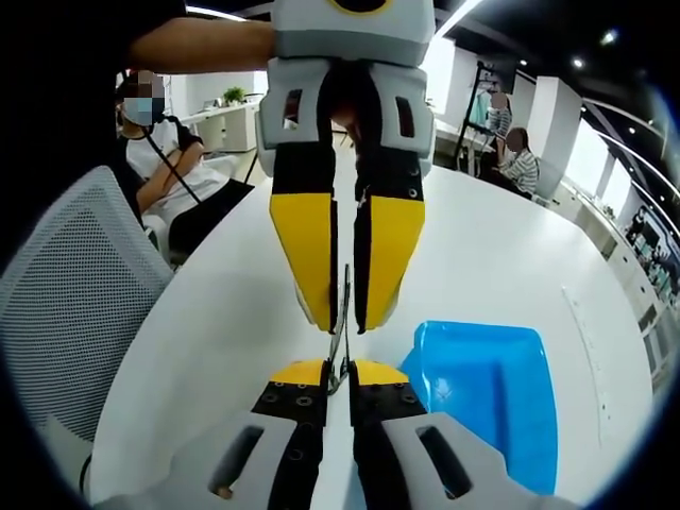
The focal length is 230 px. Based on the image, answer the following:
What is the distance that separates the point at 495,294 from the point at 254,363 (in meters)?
0.274

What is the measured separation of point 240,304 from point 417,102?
20.4 cm

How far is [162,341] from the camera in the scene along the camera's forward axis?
146 millimetres

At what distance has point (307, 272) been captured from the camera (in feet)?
0.235

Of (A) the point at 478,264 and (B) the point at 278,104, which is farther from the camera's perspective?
(A) the point at 478,264

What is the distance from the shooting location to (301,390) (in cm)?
7.6

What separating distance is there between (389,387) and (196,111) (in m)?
4.650

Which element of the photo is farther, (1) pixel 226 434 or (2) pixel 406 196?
(2) pixel 406 196

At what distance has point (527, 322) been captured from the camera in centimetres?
19.9

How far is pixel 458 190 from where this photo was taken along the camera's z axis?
1.527 ft

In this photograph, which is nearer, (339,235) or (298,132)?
(298,132)

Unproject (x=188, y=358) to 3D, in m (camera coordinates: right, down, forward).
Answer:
(-0.127, 0.082, 0.142)

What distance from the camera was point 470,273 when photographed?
255mm

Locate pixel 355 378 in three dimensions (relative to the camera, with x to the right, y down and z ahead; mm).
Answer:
(6, 53, 91)

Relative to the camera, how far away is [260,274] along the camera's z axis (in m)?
0.222

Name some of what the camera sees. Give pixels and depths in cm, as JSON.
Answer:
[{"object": "container", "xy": [489, 394], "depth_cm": 13.8}]

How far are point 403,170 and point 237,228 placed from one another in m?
0.253

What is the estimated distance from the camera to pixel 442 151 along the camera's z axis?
2.234 metres
